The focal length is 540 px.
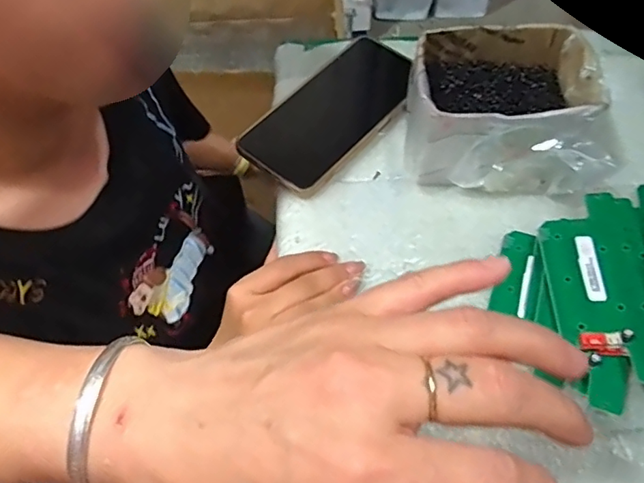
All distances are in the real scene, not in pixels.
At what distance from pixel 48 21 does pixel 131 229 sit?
0.232m

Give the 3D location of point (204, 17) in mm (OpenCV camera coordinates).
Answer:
(-288, -548, 1327)

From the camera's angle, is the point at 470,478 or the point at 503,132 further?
the point at 503,132

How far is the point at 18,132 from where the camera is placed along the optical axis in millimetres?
355

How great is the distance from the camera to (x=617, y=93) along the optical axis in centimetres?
46.8

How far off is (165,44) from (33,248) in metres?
0.192

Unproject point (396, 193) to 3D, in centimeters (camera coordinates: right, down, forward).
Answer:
(5.7, -3.7, 41.7)

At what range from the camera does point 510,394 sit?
155 millimetres

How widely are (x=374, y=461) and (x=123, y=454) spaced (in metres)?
0.085

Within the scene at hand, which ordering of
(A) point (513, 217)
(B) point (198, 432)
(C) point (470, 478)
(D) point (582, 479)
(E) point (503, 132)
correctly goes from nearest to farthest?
(C) point (470, 478), (B) point (198, 432), (D) point (582, 479), (E) point (503, 132), (A) point (513, 217)

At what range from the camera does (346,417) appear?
14.6cm

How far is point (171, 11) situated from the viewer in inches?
12.02

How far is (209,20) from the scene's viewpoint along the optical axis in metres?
1.334

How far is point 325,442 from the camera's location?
146 millimetres

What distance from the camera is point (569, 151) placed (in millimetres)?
366

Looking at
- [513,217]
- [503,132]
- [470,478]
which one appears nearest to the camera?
[470,478]

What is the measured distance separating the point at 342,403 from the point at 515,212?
0.300 m

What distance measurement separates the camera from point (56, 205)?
416 mm

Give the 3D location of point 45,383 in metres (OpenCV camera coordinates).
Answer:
(-0.096, 0.049, 0.188)

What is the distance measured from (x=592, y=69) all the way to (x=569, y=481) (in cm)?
27.0

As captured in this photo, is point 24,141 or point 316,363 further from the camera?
point 24,141

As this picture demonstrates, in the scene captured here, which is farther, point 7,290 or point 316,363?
point 7,290

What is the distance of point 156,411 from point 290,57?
39.5 cm
